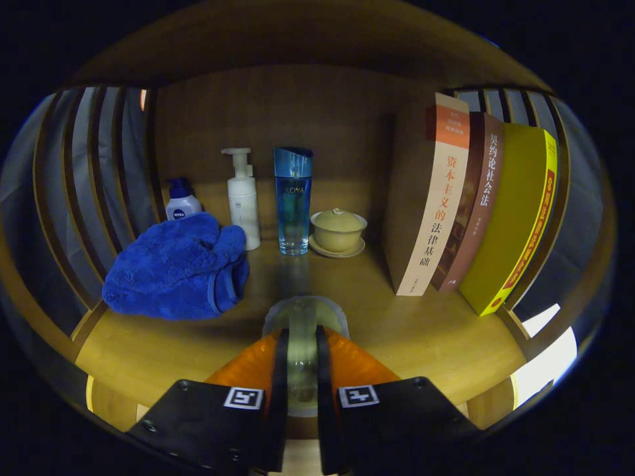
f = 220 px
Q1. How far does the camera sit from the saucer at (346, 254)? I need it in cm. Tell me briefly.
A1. About 33.3 cm from the camera.

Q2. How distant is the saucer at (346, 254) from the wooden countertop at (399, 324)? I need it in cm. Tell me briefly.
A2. My estimate is 15.1 cm.

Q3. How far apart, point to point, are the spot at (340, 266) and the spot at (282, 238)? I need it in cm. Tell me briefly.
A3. About 10.5 cm, straight-line.

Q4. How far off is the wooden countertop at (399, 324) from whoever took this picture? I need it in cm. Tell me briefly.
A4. 21.9 cm, roughly.

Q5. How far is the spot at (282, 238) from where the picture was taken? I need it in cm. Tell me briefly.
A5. Somewhere near 34.6 cm.

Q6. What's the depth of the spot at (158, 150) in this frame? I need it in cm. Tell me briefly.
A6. It's about 28.7 cm away.

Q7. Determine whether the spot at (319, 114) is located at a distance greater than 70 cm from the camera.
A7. Nope

